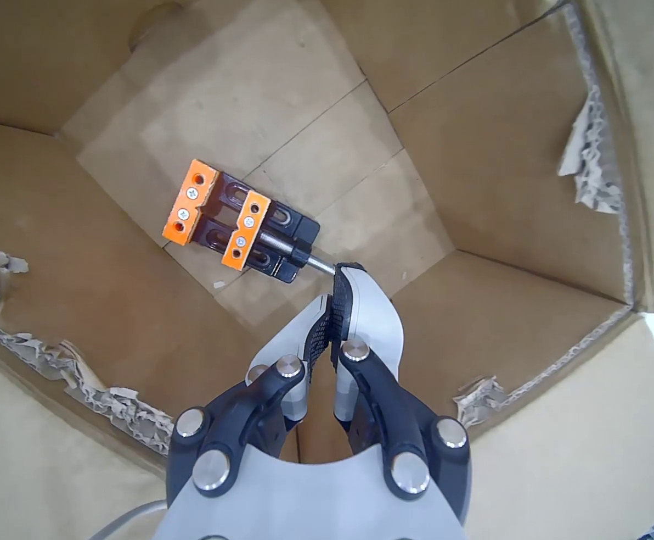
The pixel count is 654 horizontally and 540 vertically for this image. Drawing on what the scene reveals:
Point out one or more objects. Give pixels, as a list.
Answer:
- little vise [234,224]

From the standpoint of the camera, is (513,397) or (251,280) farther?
(251,280)

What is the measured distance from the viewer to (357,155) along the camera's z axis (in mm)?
241

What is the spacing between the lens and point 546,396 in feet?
0.458

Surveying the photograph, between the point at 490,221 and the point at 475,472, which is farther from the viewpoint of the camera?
the point at 490,221

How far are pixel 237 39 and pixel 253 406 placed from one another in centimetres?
25.4

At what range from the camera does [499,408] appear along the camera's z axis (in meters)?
0.142

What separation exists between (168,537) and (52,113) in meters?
0.276

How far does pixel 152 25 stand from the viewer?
0.180m

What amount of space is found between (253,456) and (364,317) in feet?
0.187

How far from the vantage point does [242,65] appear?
204 mm

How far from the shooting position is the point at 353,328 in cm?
9.9

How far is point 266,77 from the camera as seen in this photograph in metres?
0.210

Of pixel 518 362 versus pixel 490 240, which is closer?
pixel 518 362

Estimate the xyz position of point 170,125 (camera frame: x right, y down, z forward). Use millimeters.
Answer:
(-125, -113, 206)

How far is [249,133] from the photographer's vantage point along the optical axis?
21.9 centimetres

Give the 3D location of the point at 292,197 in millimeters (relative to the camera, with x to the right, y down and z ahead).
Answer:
(-31, -61, 241)

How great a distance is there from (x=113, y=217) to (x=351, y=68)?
0.227 meters
